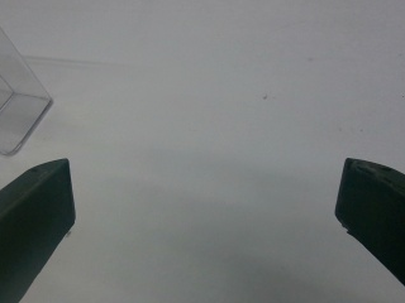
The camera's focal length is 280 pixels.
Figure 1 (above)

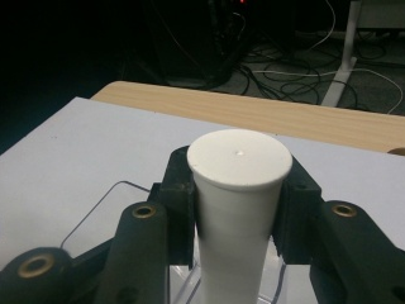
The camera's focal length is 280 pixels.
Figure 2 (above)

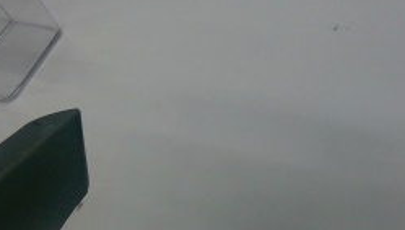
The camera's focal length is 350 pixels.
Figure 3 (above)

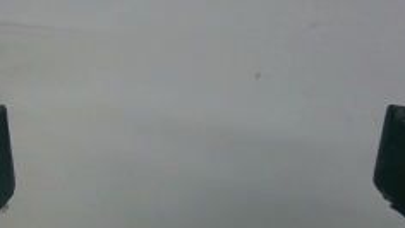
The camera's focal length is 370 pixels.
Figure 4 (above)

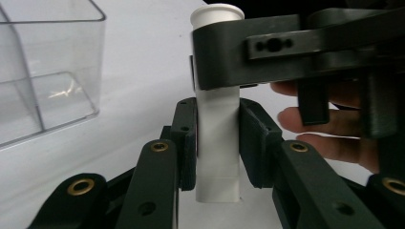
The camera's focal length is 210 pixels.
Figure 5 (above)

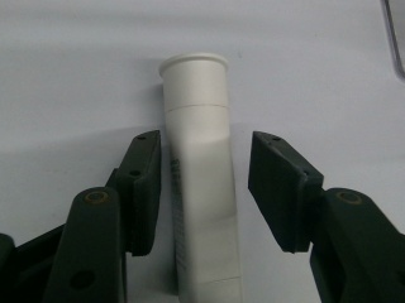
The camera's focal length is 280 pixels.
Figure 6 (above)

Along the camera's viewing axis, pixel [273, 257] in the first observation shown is 14cm out.
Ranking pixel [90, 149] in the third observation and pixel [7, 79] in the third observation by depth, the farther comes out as pixel [7, 79] in the third observation.
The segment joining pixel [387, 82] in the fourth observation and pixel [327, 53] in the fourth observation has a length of 3cm.
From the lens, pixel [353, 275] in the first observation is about 13cm away.
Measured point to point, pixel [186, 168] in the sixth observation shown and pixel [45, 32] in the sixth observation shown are 8cm apart.
